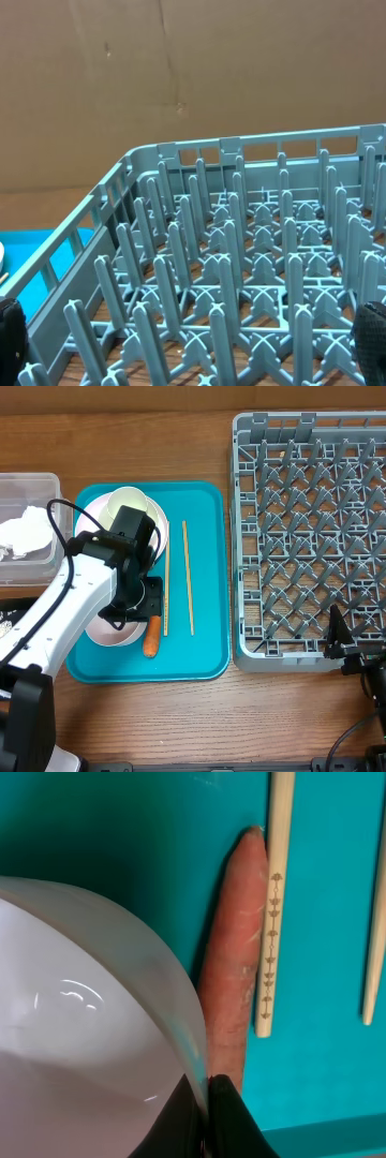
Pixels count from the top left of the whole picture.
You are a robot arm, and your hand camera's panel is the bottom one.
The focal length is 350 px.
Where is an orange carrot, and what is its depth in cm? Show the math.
Location: (230, 976)
Endpoints: (206, 955), (257, 961)
Span in the image = √((257 - 206)² + (961 - 955)²) = 51 px
Real span ≈ 1.9 cm
Distance = focal length × real span / span in the image = 350 × 1.9 / 51 = 13.0 cm
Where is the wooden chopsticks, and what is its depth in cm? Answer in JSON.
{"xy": [271, 911], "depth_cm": 13.1}
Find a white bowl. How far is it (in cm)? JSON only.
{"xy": [24, 1008], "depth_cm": 13.2}
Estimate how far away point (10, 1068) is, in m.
0.135
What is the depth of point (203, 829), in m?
0.122
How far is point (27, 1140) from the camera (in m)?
0.129
